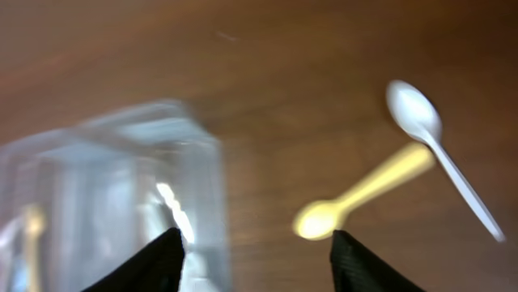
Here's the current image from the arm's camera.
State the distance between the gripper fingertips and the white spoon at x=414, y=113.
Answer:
Close to 24.9 cm.
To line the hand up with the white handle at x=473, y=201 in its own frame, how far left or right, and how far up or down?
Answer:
The alignment correction needed for the white handle at x=473, y=201 in the end effector's frame is 20.7 cm to the right and 8.1 cm down.
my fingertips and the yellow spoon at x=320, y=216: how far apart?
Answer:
The fingertips are 19.9 cm from the yellow spoon at x=320, y=216.
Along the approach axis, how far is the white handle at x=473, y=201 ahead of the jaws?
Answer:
About 13.3 cm.
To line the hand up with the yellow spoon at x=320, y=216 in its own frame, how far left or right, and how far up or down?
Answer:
To line the gripper up with the yellow spoon at x=320, y=216 in its own frame, it should move 6.7 cm to the right and 11.2 cm down.
